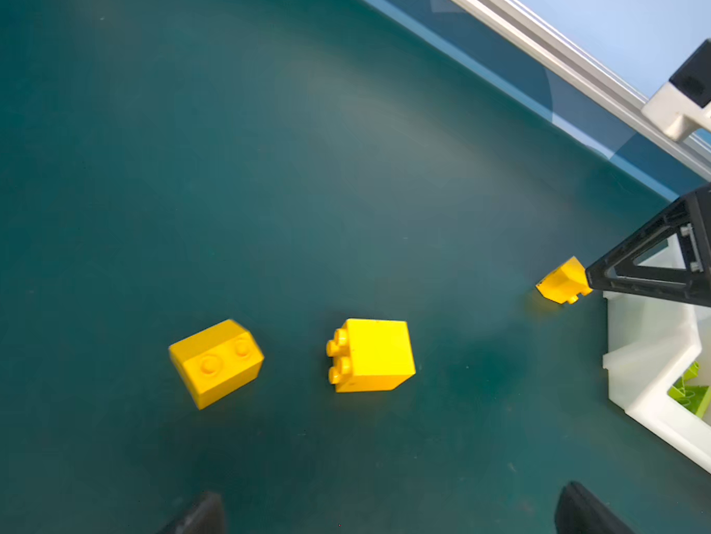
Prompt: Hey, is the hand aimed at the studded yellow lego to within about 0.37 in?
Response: No.

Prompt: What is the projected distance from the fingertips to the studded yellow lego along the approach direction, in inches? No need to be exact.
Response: 4 in.

